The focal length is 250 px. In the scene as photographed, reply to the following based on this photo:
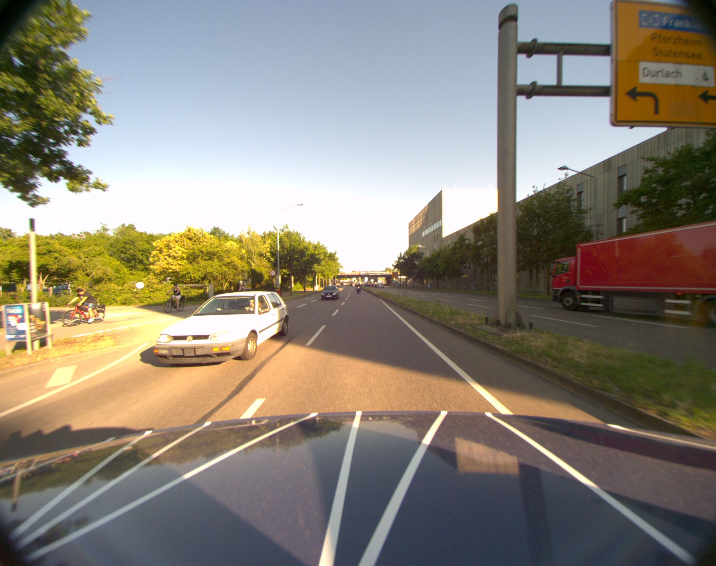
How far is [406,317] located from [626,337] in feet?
22.9

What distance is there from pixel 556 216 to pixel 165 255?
41072 millimetres

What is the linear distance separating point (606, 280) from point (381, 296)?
55.1 ft

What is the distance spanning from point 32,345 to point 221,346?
5451mm

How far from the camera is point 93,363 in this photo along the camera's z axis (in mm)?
5929

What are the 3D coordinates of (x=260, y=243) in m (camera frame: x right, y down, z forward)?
(-21.35, -9.14, 54.31)

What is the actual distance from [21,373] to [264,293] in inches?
1277

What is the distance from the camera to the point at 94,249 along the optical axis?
974 inches

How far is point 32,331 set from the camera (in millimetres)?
6083

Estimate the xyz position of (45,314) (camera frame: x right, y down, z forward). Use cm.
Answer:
(-808, 74, 648)

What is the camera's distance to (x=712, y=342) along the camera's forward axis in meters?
6.70

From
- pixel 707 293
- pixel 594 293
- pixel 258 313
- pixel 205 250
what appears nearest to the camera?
pixel 258 313

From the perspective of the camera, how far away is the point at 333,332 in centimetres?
861

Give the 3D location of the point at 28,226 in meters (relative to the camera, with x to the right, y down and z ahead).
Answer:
(-8.02, -1.44, 6.10)

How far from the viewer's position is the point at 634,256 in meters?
10.1

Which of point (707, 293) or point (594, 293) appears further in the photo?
point (594, 293)

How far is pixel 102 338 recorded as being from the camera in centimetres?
759

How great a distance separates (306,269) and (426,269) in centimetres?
2699

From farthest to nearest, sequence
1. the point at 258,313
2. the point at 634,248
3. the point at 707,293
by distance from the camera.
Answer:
1. the point at 634,248
2. the point at 707,293
3. the point at 258,313

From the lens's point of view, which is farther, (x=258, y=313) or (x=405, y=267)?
(x=405, y=267)

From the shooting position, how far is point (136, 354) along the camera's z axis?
661 centimetres

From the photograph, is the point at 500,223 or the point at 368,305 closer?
the point at 500,223

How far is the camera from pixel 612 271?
1097 centimetres
